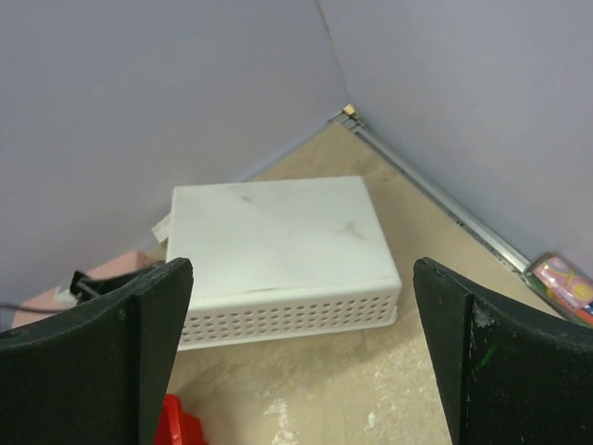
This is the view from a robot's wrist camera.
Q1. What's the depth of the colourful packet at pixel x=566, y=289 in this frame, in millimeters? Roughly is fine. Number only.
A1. 409

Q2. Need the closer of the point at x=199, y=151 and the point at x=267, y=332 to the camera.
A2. point at x=267, y=332

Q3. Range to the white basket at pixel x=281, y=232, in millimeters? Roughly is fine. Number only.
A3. 460

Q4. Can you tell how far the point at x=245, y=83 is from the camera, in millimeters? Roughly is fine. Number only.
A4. 677

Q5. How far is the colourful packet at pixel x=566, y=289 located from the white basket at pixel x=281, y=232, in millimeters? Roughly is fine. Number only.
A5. 333

